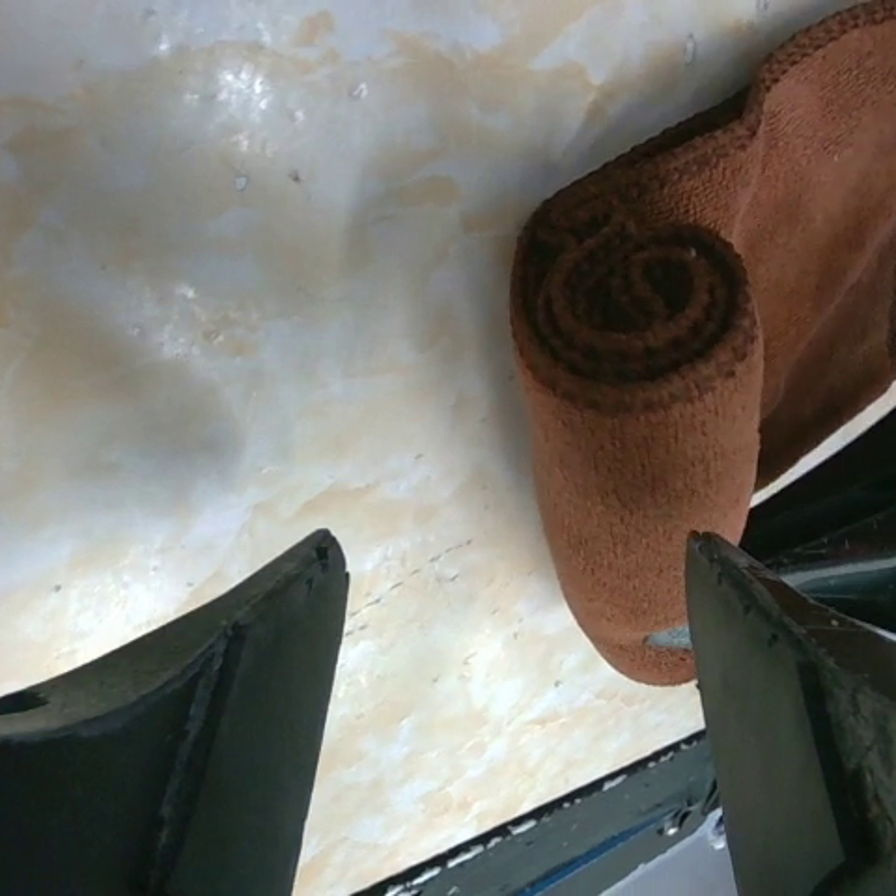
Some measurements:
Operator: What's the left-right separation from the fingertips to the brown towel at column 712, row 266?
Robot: Best guess: 3.9 cm to the right.
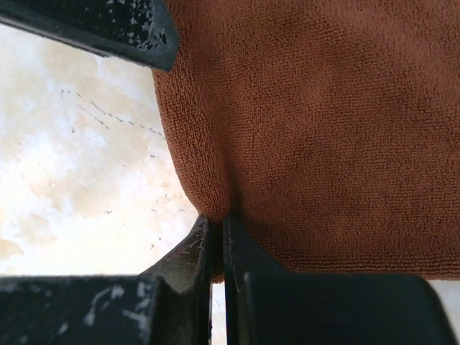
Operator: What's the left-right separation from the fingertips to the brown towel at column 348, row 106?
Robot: Best guess: 5.1 cm to the right.
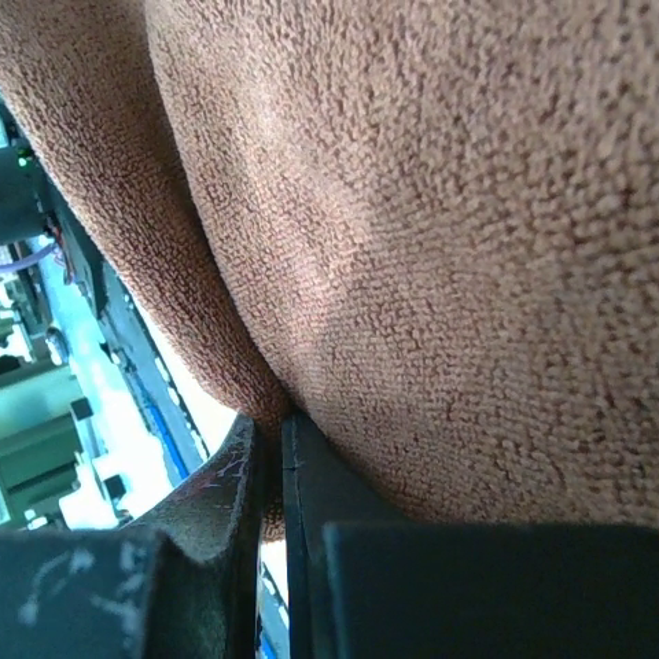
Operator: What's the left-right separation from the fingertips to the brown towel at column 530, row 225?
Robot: Best guess: 2.6 cm to the right.
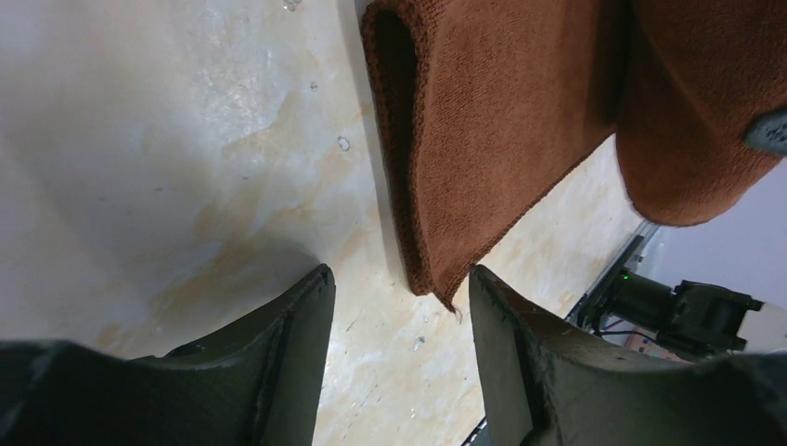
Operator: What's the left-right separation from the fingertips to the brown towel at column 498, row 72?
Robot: Best guess: 4.3 cm to the right.
